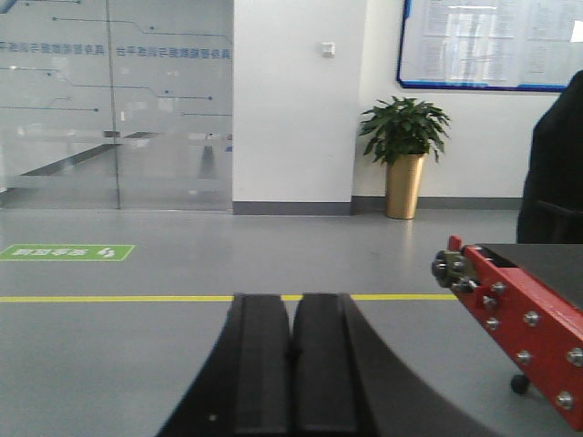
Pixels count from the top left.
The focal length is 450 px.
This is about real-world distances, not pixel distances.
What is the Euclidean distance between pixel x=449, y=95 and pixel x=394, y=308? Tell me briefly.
Looks like 2.11 m.
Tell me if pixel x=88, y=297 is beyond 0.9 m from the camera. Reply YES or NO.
YES
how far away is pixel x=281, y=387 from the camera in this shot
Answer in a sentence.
That's 0.09 m.
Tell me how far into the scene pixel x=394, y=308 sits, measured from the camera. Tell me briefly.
Estimated at 2.06 m.
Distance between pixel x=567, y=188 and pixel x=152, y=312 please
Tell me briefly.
Close to 1.70 m.
